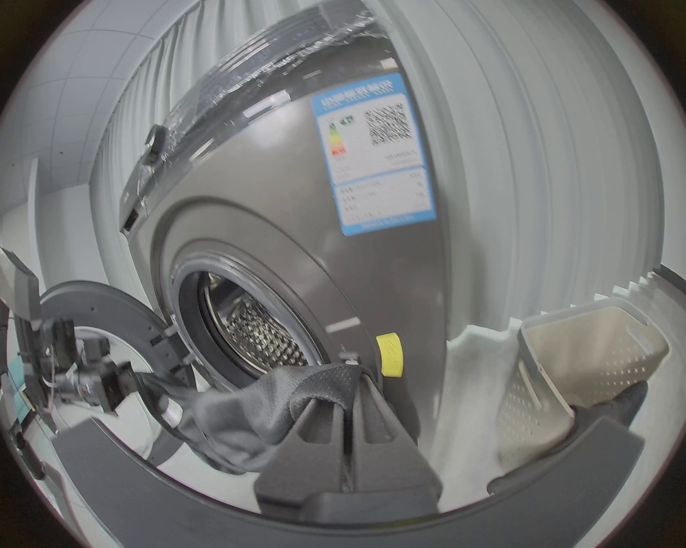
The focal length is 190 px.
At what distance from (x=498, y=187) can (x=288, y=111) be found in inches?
28.62

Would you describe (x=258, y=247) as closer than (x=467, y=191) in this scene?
Yes

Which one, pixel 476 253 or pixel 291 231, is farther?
pixel 476 253

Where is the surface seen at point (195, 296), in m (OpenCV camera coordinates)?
(-0.296, 0.046, 0.306)

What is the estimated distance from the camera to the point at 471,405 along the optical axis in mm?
444

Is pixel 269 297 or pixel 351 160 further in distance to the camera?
pixel 269 297

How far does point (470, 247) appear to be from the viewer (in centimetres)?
63.7

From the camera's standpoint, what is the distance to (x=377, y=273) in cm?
14.3

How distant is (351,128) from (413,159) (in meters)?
0.048

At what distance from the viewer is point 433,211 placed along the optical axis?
0.116 metres

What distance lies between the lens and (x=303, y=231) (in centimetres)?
14.6

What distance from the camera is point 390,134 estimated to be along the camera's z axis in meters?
0.104

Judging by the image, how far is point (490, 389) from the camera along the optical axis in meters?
0.462

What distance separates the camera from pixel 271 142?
0.124 meters

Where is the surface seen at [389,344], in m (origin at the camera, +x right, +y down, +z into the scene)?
(0.042, 0.066, 0.163)

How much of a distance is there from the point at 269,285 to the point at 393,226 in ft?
0.447

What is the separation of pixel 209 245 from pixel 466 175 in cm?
80.0

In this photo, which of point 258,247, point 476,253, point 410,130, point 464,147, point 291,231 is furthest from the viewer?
point 476,253

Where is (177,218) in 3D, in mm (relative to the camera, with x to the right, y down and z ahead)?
(-229, -75, 195)

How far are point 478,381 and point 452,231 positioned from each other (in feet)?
1.792

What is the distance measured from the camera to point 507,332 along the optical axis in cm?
64.6

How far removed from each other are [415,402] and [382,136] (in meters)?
0.266

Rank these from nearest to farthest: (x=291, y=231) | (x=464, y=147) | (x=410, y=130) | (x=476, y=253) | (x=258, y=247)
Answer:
(x=410, y=130), (x=291, y=231), (x=258, y=247), (x=464, y=147), (x=476, y=253)
